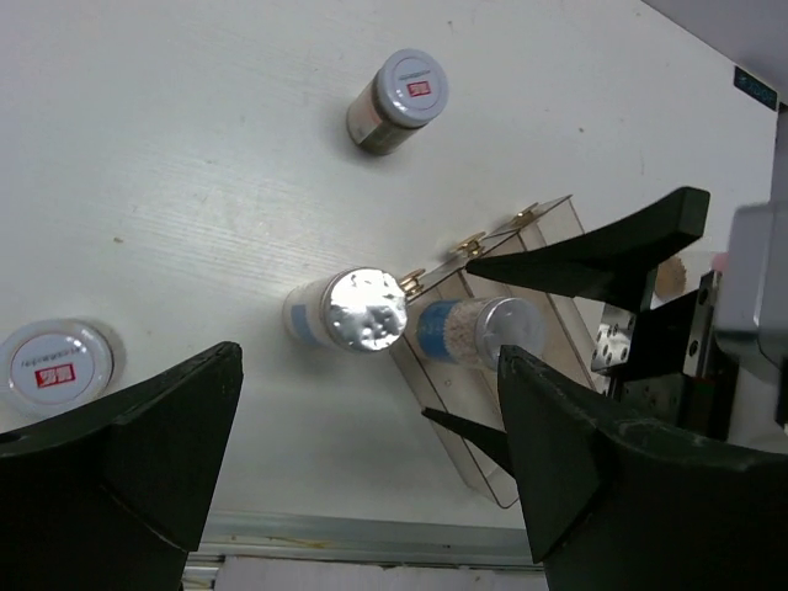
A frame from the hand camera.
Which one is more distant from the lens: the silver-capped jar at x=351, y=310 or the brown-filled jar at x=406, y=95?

the brown-filled jar

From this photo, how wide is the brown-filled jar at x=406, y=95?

5.6 cm

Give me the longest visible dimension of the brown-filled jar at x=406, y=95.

10.5 cm

